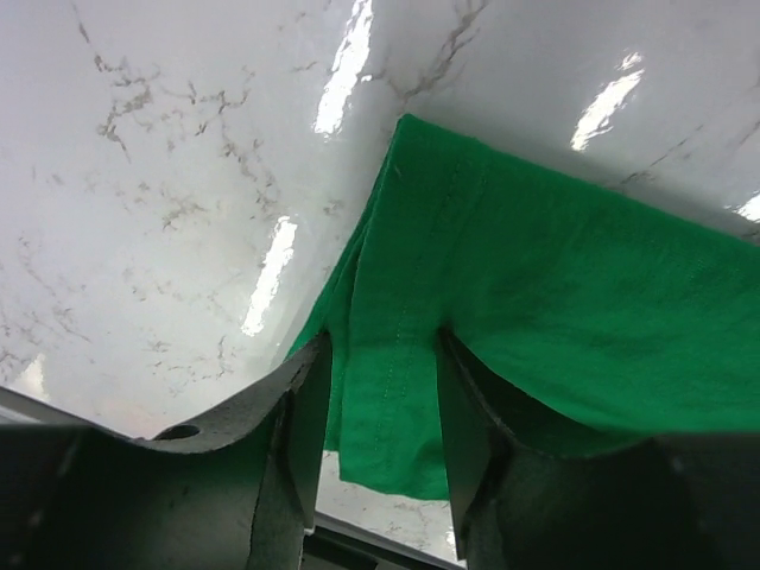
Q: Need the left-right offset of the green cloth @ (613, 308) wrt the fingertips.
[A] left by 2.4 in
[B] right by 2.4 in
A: [B]
